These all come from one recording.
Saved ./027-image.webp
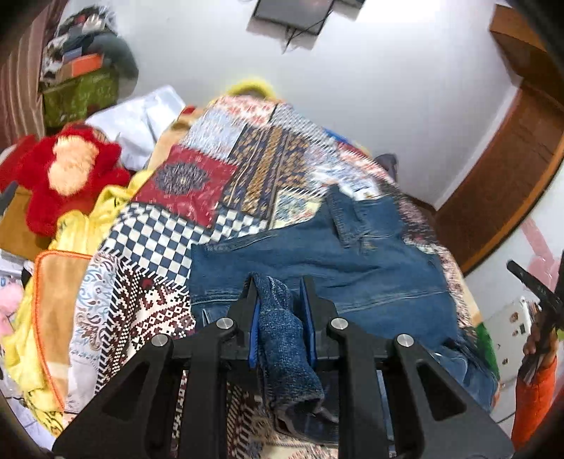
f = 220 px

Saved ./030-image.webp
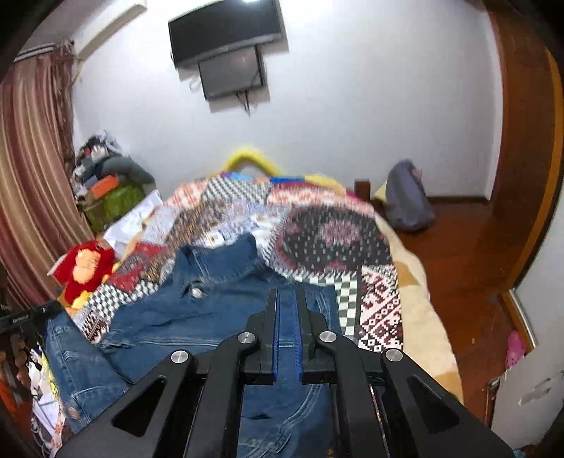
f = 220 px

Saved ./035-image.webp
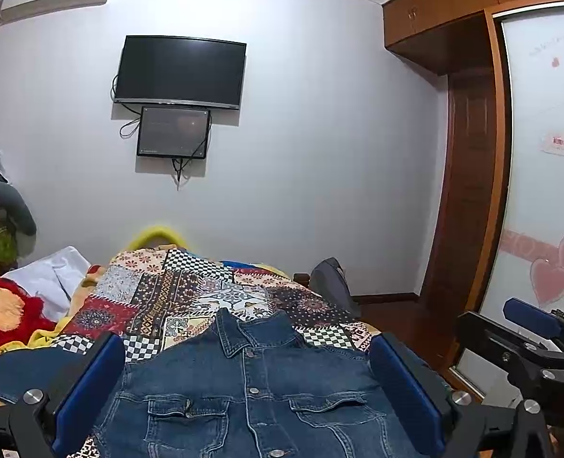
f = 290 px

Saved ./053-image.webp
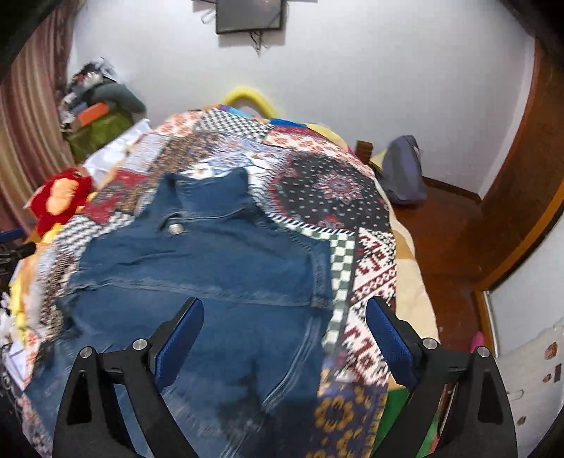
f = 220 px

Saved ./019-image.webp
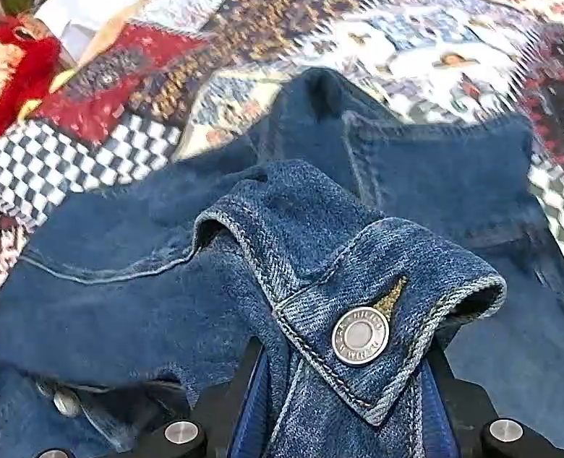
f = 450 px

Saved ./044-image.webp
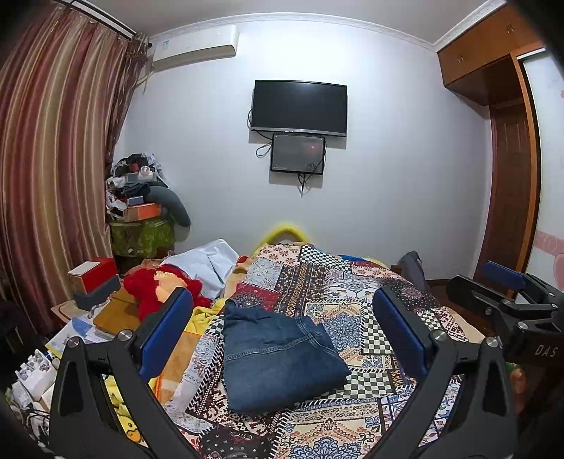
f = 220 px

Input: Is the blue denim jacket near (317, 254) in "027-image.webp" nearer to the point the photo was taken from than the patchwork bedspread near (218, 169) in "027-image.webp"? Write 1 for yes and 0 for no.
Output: 1
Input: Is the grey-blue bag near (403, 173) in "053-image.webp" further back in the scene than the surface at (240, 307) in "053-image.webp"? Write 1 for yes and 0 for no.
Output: 1
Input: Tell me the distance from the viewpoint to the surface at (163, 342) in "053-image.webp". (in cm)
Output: about 7.0 cm
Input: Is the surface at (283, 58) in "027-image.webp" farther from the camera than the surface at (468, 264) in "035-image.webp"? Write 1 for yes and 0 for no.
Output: 0
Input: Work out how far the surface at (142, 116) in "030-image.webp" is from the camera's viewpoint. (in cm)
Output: about 125.1 cm
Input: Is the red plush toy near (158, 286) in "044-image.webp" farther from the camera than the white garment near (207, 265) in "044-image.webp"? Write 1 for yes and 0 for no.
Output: 0
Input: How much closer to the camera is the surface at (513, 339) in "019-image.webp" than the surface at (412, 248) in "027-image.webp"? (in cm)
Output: 18.9 cm
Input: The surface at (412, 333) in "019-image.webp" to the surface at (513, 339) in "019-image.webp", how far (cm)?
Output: about 16.0 cm
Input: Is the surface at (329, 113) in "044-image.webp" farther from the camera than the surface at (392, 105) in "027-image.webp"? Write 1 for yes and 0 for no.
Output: 1
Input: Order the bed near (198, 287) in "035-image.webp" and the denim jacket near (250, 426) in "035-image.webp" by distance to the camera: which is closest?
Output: the denim jacket
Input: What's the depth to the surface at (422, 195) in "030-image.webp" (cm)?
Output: about 123.3 cm
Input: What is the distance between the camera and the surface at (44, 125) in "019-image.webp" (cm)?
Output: about 44.1 cm
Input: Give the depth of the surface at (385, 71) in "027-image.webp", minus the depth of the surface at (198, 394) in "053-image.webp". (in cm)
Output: 88.6 cm
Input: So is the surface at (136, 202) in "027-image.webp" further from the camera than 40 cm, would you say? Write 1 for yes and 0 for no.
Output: 0
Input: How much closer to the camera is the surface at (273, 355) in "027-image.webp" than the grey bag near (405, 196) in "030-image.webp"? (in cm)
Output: 118.7 cm
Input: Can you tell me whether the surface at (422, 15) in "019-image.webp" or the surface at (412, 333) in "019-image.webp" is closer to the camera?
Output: the surface at (412, 333) in "019-image.webp"
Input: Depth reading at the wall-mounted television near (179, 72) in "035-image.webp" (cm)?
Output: about 145.9 cm
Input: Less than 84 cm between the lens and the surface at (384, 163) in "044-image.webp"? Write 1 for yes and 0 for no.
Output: 0
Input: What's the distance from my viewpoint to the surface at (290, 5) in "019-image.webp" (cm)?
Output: about 49.8 cm
